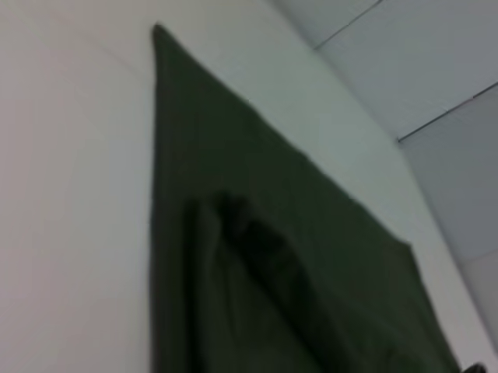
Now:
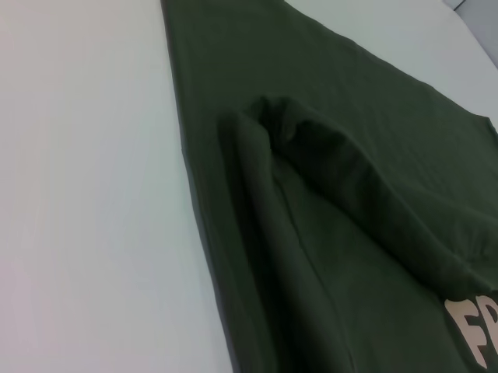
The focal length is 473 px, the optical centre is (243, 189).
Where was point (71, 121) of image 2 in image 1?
[60, 180]
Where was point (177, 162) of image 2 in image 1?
[141, 233]
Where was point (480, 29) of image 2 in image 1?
[415, 163]
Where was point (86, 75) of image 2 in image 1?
[81, 142]
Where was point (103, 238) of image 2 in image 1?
[67, 290]
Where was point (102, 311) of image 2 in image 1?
[53, 357]
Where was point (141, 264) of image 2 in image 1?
[93, 320]
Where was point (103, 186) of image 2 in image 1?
[76, 244]
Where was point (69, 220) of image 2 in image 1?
[42, 269]
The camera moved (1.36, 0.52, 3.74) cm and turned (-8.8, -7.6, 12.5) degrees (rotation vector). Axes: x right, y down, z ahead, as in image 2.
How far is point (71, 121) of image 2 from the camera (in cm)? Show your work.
Match in image 1: (60, 180)
Lens distortion: small
With the camera's turn undone = (60, 180) rotated by (8.8, 7.6, -12.5) degrees = (122, 141)
Parallax in x = 122 - 71 = 51 px
Pixels from centre = 122 - 243 = -121 px
Depth = (focal length * move right - pixels from centre * move ahead) / parallax = (473 * 1.36 - (-121) * 3.74) / 51 = (643.28 - (-452.54)) / 51 = 1095.82 / 51 = 21.5 cm
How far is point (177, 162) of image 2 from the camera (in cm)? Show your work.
Match in image 1: (141, 233)
Lens distortion: small
With the camera's turn undone = (141, 233) rotated by (8.8, 7.6, -12.5) degrees = (209, 174)
Parallax in x = 209 - 177 = 32 px
Pixels from centre = 209 - 243 = -34 px
Depth = (focal length * move right - pixels from centre * move ahead) / parallax = (473 * 1.36 - (-34) * 3.74) / 32 = (643.28 - (-127.16)) / 32 = 770.44 / 32 = 24.1 cm
